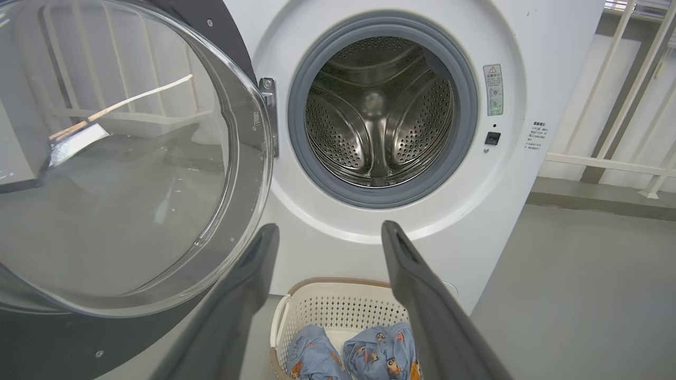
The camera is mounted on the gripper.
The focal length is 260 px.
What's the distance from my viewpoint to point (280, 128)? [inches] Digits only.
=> 17.9
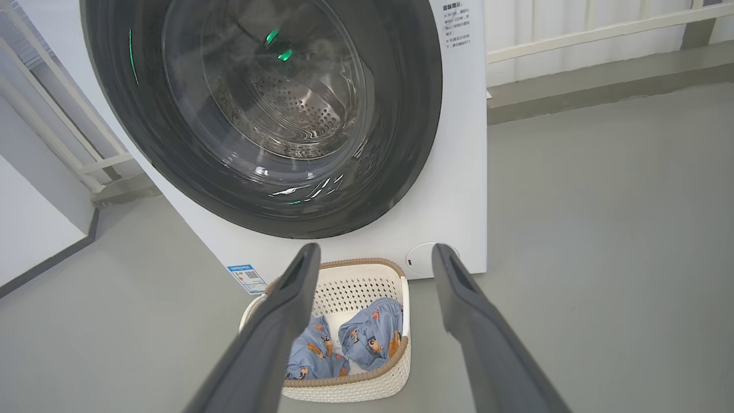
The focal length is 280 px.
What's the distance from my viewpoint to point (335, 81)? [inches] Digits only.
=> 15.6
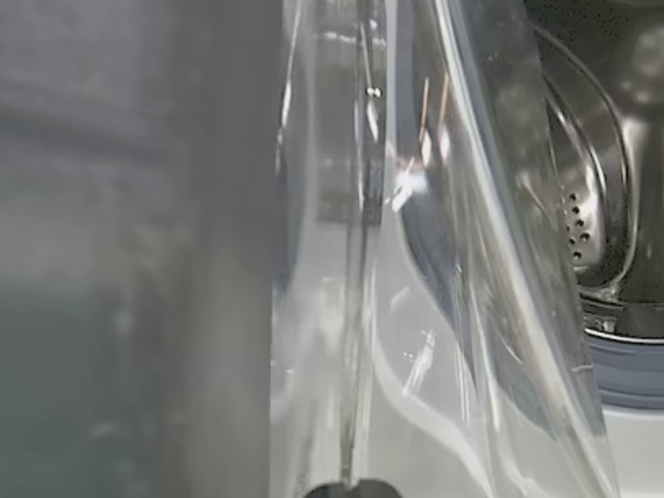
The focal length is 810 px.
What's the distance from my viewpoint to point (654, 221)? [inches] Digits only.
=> 30.2
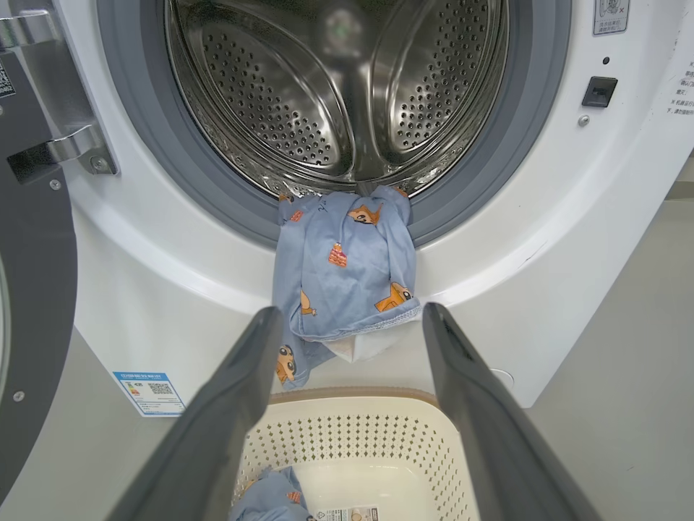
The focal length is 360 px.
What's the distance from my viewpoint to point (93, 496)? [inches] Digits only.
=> 17.1
